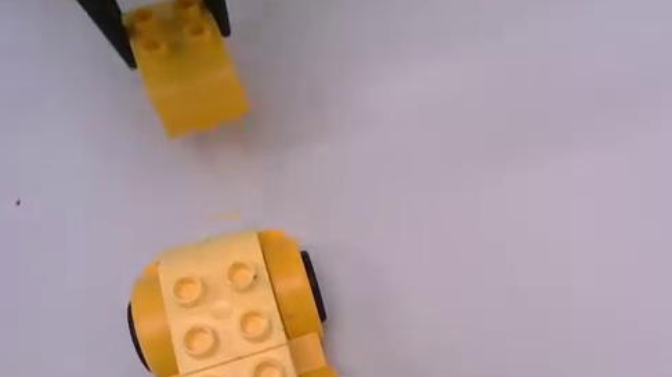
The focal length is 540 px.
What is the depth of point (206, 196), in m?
0.218
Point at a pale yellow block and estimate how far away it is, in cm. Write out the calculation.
Position in the image: (221, 311)
Endpoints: (168, 314), (272, 286)
Span in the image = √((272 − 168)² + (314 − 286)²) = 108 px
Actual span ≈ 3.1 cm
Depth = focal length × actual span / span in the image = 540 × 3.1 / 108 = 15.5 cm
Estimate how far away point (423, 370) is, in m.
0.199
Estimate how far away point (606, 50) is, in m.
0.265
